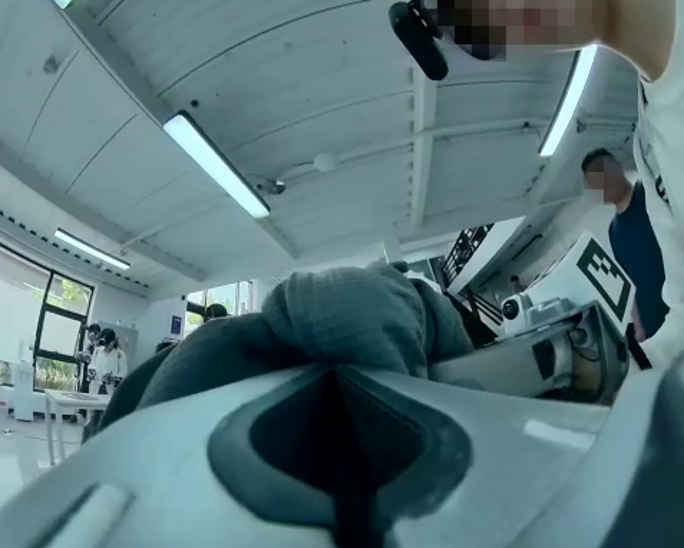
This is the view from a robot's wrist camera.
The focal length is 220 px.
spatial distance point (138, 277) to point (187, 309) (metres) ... 1.74
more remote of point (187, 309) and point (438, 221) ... point (187, 309)
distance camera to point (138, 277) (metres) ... 3.52
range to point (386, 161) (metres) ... 2.05
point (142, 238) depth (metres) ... 2.42
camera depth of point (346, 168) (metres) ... 2.06
